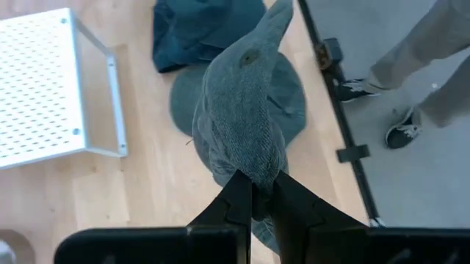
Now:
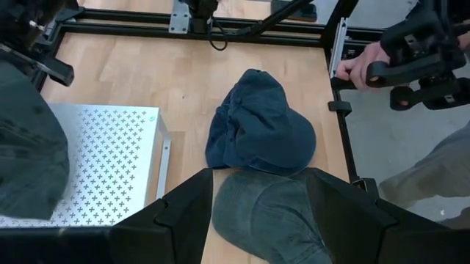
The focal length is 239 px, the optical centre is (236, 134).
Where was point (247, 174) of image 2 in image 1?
[198, 66]
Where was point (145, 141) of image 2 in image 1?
[64, 47]
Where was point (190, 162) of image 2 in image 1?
[140, 73]
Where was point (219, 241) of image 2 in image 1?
[189, 141]
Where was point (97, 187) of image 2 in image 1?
[26, 105]
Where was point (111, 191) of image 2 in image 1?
[43, 106]
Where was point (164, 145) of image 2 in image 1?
[107, 62]
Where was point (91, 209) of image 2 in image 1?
[27, 127]
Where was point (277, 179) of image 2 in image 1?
hidden
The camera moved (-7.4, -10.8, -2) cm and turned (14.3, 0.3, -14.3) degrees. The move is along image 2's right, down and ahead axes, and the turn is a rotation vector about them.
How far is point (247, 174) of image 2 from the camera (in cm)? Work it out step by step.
Same point in image 1: (198, 66)
Lens distortion: small
With the camera's turn undone = (198, 66) rotated by (-14.3, -0.3, 14.3) degrees = (208, 120)
Parallax in y = 120 − 174 = -54 px
Pixels from centre = 120 − 134 = -14 px
Depth = (focal length × move down − pixels from centre × move ahead) ÷ parallax = (239 × (-10.8) − (-14) × (-2)) ÷ (-54) = (-2581.2 − 28) ÷ (-54) = -2609.2 ÷ (-54) = 48.3 cm
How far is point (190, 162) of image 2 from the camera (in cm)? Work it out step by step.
Same point in image 1: (140, 73)
Lens distortion: small
With the camera's turn undone = (140, 73) rotated by (-14.3, -0.3, 14.3) degrees = (153, 112)
Parallax in y = 112 − 162 = -50 px
Pixels from centre = 112 − 134 = -22 px
Depth = (focal length × move down − pixels from centre × move ahead) ÷ parallax = (239 × (-10.8) − (-22) × (-2)) ÷ (-50) = (-2581.2 − 44) ÷ (-50) = -2625.2 ÷ (-50) = 52.5 cm
